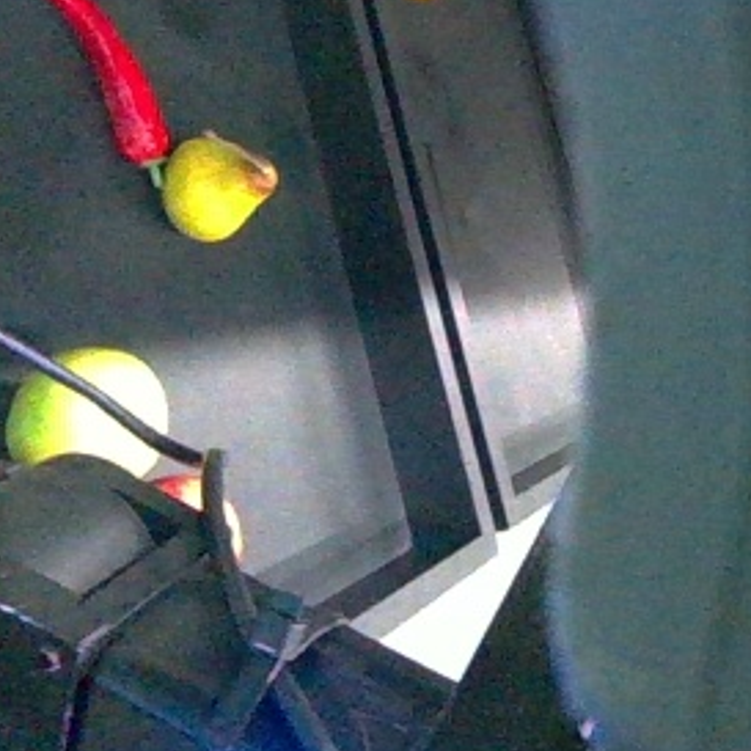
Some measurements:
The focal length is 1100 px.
**Across, is the lemon at 218,185 bigger than 13 centimetres?**
nope

**Please report the distance between the lens and the lemon at 218,185. Measure in cm.**
73.1

**Distance from the red chili at 138,125 to the lemon at 218,185? Measure in cm.**
6.4

